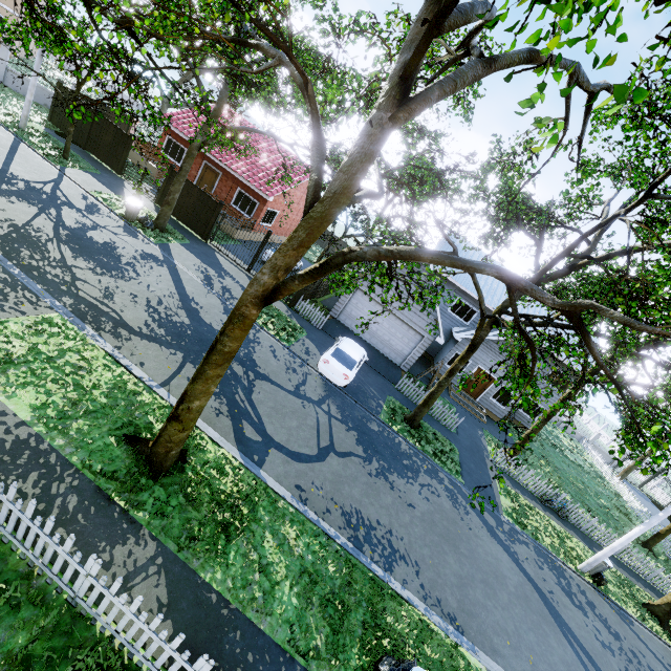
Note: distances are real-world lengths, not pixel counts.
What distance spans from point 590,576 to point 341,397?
13640mm

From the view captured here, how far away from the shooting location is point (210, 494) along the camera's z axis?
7.63m

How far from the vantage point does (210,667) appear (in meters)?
4.41

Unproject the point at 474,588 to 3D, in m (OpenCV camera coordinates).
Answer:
(4.21, 7.66, 10.16)

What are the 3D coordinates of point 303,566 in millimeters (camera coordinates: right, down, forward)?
(-719, 5198, 7543)

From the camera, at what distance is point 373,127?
4742 millimetres

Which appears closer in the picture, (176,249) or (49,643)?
(49,643)

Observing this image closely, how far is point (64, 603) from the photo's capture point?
4910 mm

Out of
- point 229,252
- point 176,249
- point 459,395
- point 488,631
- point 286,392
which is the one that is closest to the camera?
point 488,631

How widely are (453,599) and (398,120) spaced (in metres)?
11.6

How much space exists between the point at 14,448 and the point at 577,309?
386 inches

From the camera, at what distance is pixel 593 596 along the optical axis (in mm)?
13789

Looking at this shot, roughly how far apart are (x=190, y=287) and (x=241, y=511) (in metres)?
10.5

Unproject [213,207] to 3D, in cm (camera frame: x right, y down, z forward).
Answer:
(-716, -752, 1966)

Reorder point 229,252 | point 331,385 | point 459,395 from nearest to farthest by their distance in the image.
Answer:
point 331,385 < point 229,252 < point 459,395

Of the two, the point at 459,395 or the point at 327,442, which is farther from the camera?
the point at 459,395

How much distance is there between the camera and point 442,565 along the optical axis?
33.4 feet

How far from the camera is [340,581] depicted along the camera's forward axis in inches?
307

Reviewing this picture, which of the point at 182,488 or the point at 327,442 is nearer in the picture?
the point at 182,488

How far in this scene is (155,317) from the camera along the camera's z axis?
38.8 feet

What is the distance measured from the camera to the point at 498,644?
9.02 metres

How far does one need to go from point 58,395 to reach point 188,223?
15.5 meters

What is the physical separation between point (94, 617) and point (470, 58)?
15.5m
